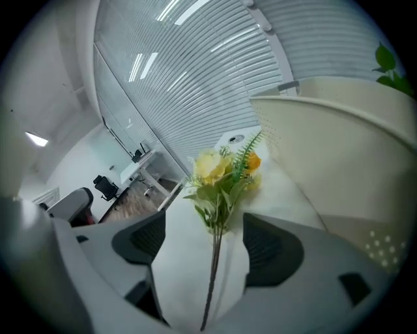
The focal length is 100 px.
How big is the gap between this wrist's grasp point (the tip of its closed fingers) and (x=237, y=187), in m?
0.061

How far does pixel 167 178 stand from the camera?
206.1cm

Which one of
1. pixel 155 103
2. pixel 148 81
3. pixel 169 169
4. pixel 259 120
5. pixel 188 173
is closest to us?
pixel 259 120

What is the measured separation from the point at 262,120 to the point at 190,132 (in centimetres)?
60.6

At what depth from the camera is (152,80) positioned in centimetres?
47.7

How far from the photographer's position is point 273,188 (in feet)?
0.524

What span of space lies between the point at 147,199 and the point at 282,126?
2.367 metres

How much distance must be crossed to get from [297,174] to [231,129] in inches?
17.33

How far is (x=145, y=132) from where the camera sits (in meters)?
1.063

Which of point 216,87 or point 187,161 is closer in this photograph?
point 216,87

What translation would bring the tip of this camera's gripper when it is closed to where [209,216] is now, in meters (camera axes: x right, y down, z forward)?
(0.012, 0.021, 0.031)

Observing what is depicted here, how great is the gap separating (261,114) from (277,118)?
0.158 ft

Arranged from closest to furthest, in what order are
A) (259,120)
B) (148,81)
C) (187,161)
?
(259,120) < (148,81) < (187,161)

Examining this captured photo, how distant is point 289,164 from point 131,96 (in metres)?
1.216

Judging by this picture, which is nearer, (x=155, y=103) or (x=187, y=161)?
(x=155, y=103)

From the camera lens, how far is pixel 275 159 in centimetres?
18.8

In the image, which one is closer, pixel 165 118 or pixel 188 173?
pixel 165 118

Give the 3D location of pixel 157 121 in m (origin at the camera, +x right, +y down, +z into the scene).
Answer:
(-0.436, -0.406, 0.792)

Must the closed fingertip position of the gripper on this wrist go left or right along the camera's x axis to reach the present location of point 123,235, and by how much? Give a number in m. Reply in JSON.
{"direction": "left", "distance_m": 0.037}

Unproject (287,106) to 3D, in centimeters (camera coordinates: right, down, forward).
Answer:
(9.0, -6.6, 7.9)

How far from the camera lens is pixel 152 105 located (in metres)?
0.658

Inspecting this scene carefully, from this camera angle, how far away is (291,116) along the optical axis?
0.271 feet

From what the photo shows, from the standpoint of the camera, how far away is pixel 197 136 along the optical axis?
0.683 m

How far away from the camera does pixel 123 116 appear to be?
105.6cm

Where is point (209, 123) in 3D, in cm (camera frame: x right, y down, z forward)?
(1.8, -25.2, 55.7)

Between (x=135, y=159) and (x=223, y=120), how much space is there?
1.646 metres

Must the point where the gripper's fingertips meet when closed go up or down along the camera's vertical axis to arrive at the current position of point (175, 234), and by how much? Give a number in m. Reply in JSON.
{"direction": "down", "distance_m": 0.093}
